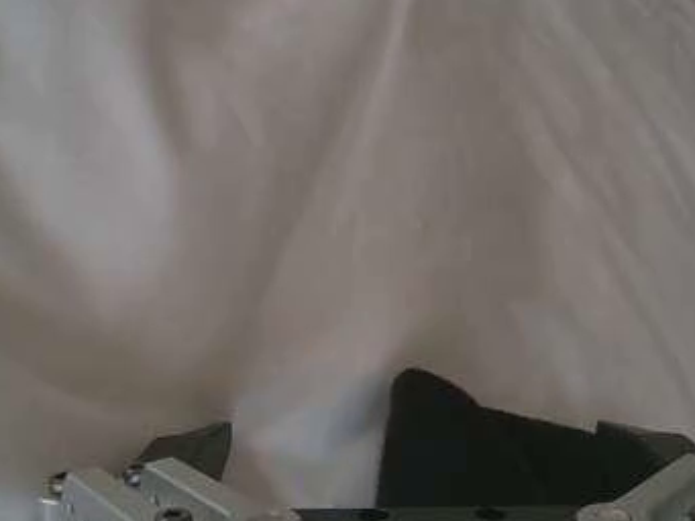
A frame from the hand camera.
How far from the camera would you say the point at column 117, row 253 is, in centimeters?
Somewhere near 19.5 centimeters.
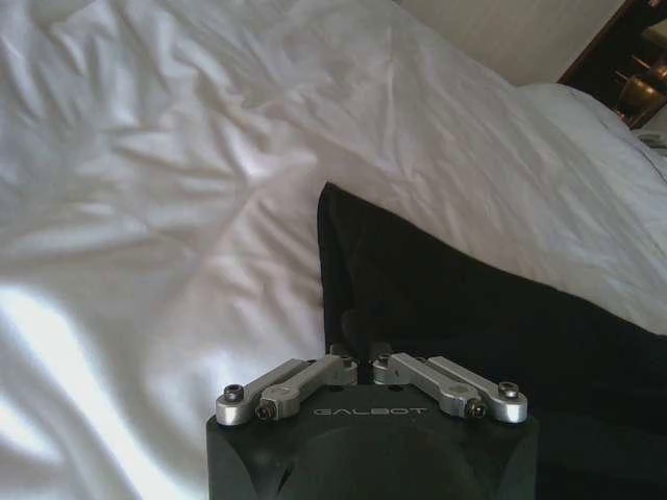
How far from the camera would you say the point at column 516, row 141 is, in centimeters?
Somewhere near 86.2 centimeters.
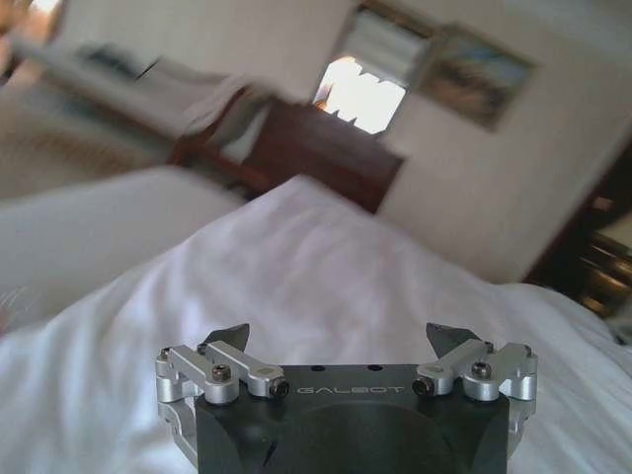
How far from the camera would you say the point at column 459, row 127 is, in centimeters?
Somewhere near 339.9 centimeters.
